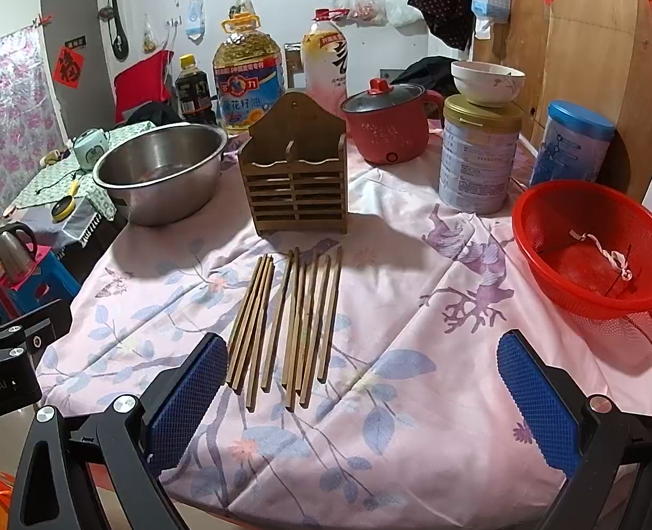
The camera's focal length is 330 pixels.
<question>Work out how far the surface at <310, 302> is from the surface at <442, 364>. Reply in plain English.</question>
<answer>roughly 0.170 metres</answer>
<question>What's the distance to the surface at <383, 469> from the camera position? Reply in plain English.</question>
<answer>Roughly 0.240 metres.</answer>
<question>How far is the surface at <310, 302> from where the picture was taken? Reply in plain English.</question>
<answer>The surface at <310, 302> sits about 0.395 metres away.</answer>
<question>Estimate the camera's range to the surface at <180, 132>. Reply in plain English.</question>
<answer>Approximately 0.627 metres.</answer>
